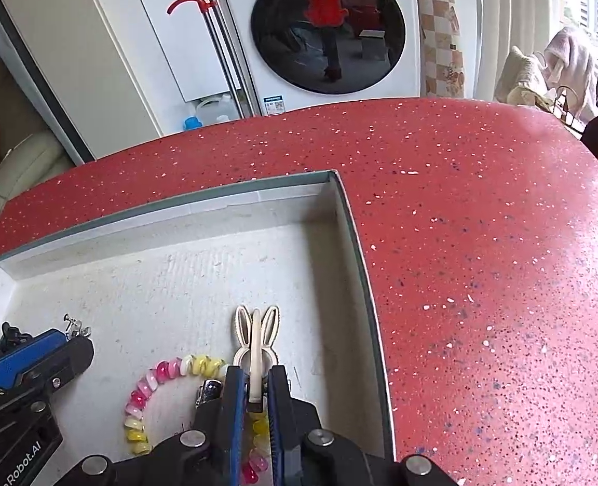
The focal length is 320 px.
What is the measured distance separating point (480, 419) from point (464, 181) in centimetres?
16.1

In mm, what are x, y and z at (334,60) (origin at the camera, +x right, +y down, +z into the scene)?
(141, -629, 966)

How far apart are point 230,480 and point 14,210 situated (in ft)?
1.58

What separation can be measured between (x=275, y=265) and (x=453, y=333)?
0.331ft

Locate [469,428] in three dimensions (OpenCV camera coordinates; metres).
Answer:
(0.079, 0.076, 0.108)

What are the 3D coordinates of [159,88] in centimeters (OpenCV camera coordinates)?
(-42.1, -52.0, 87.6)

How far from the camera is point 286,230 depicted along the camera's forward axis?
0.627 ft

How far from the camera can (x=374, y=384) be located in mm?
103

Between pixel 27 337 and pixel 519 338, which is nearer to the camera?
pixel 519 338

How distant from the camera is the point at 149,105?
31.32 inches

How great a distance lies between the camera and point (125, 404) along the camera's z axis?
12.7cm

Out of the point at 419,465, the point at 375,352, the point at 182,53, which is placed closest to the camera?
the point at 419,465

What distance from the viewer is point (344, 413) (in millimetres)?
117

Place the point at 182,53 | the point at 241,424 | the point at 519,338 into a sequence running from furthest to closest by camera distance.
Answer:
the point at 182,53 > the point at 519,338 > the point at 241,424

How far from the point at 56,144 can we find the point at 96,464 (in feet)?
3.75

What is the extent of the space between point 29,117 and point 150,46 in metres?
0.57

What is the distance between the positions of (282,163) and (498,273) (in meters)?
0.17

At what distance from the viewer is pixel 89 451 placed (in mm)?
110

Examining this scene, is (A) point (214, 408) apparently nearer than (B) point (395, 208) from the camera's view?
Yes

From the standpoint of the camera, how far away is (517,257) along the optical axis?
0.16m

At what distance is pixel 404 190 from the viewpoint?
20.8cm

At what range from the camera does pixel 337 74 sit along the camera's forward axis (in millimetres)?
1006
